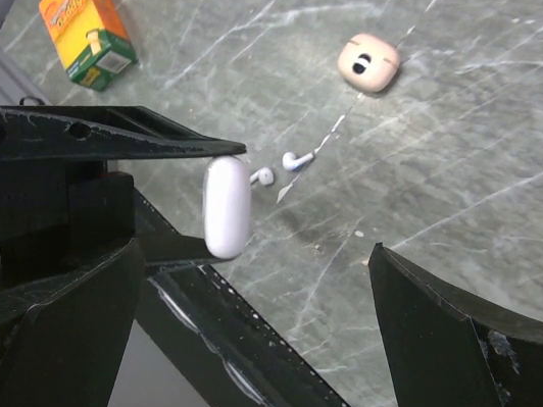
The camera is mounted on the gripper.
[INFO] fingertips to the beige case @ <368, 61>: 275 millimeters
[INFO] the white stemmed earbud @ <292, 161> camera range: 400 millimeters
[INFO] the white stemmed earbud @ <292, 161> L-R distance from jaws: right by 27 millimeters
